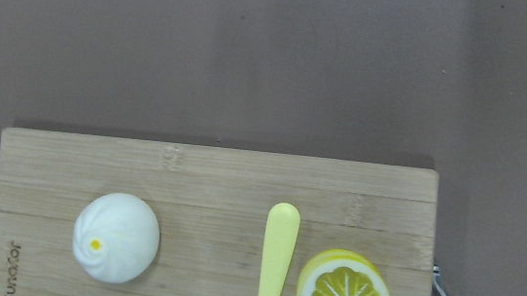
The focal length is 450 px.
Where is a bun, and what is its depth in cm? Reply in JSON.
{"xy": [117, 239], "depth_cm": 29.4}
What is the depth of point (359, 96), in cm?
32.5
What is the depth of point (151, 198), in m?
0.328
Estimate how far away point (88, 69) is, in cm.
36.1
